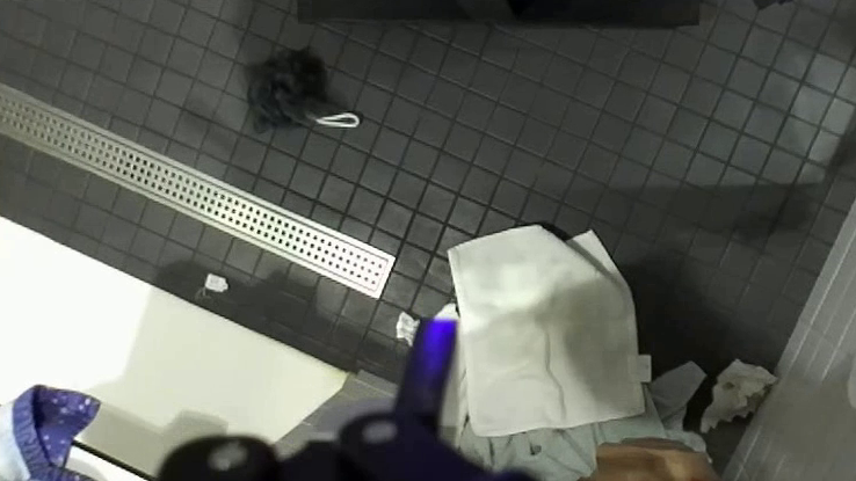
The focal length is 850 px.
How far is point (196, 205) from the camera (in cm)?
138.4
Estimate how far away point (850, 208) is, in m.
1.296
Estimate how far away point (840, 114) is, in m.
1.287
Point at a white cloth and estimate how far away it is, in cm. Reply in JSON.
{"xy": [548, 335], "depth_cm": 129.3}
